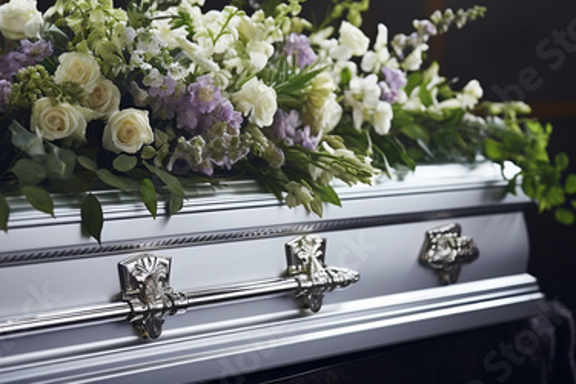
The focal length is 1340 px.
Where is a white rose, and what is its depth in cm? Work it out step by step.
Location: (59, 120)
Opposite edges: (33, 114), (86, 126)
Size in the image = √((86 - 33)² + (126 - 114)²) = 54 px
Actual size ≈ 7.2 cm
Depth = focal length × actual size / size in the image = 1340 × 7.2 / 54 = 178.7 cm
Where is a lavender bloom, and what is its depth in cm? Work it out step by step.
Location: (205, 108)
Opposite edges: (180, 102), (241, 115)
Size in the image = √((241 - 180)² + (115 - 102)²) = 62 px
Actual size ≈ 8.7 cm
Depth = focal length × actual size / size in the image = 1340 × 8.7 / 62 = 188.0 cm
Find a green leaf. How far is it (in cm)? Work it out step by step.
Location: (92, 217)
Opposite edges: (88, 194), (96, 240)
Size in the image = √((96 - 88)² + (240 - 194)²) = 47 px
Actual size ≈ 5.9 cm
Depth = focal length × actual size / size in the image = 1340 × 5.9 / 47 = 168.2 cm
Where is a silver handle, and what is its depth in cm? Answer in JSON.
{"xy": [135, 304], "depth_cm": 177.3}
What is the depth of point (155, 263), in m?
1.802
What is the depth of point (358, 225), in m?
2.066
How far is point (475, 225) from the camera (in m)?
2.277
